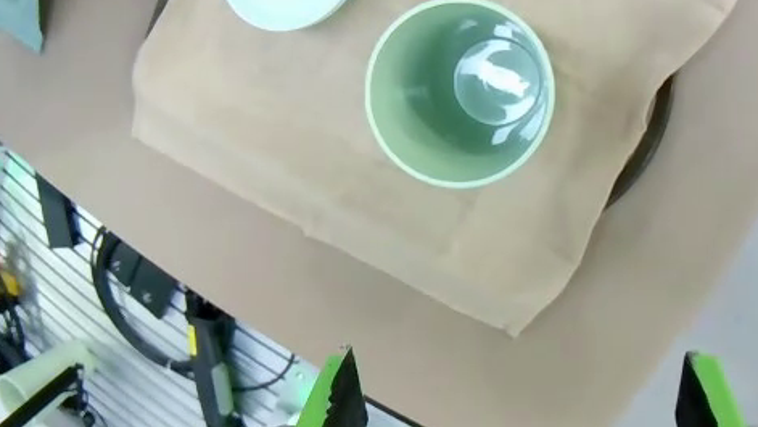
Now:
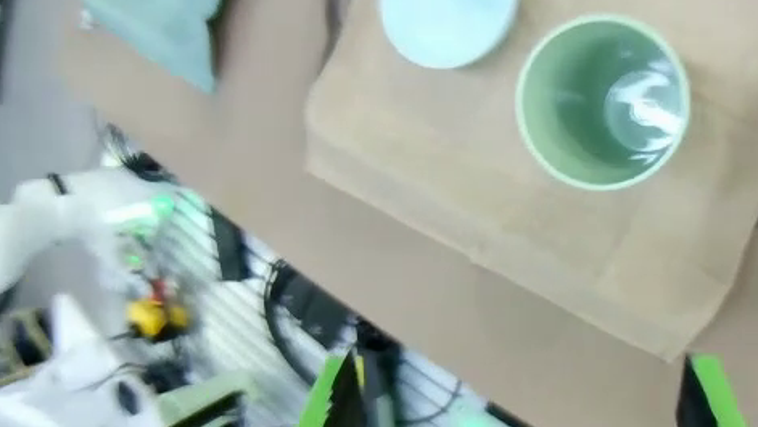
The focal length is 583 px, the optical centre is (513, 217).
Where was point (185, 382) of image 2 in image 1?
[23, 358]
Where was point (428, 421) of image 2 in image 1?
[266, 388]
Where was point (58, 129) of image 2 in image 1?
out of view
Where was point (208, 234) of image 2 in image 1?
[35, 198]
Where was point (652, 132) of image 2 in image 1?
[503, 99]
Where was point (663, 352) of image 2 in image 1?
[508, 326]
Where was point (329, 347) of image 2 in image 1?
[160, 315]
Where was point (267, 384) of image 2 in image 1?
[103, 353]
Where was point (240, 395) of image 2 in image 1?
[79, 368]
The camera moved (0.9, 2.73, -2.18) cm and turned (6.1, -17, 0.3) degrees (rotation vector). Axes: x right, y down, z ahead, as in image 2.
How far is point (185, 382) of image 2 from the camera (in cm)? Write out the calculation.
Same point in image 1: (23, 358)
Lens distortion: too large to triangulate
Depth by eye ≈ 87.9 cm
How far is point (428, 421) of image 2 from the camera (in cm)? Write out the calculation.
Same point in image 1: (266, 388)
Lens distortion: too large to triangulate
Depth by eye ≈ 73.5 cm
